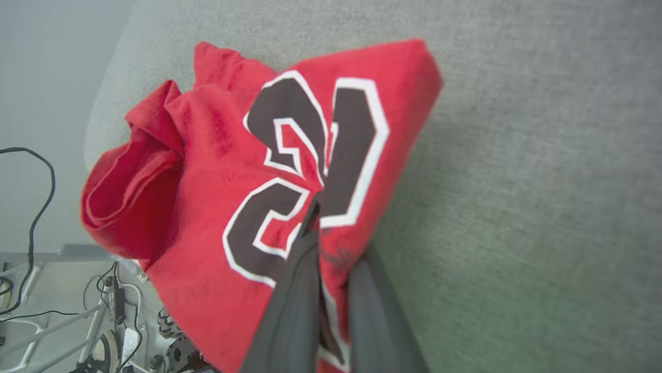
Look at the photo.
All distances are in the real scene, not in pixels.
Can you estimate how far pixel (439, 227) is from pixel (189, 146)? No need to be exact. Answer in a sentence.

The direct distance between pixel (189, 146) and pixel (439, 227) works out to 151 millimetres.

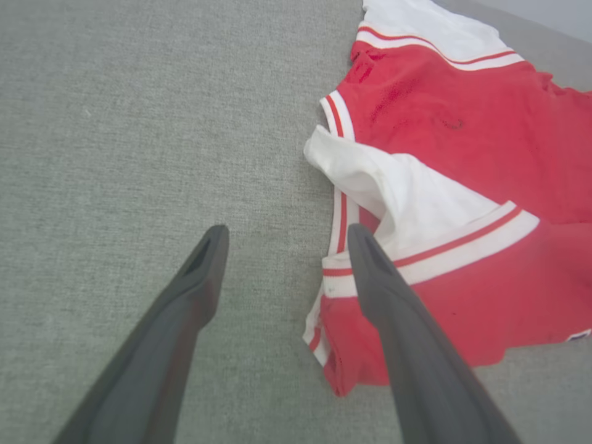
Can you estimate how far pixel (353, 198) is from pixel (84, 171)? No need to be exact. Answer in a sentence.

The direct distance between pixel (84, 171) and pixel (353, 198) works out to 147 millimetres.

